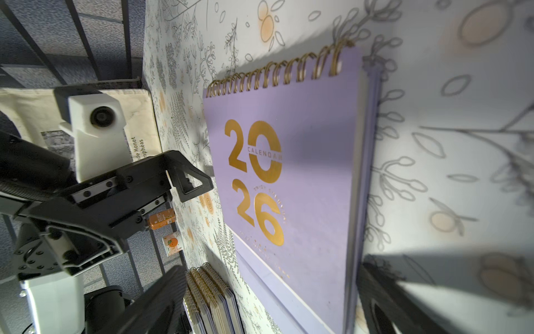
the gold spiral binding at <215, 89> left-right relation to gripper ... left
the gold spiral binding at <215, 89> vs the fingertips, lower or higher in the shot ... higher
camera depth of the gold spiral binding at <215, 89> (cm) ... 15.0
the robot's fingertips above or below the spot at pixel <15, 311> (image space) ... above
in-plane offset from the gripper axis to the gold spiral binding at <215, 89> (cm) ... left 4.5, up 7.4
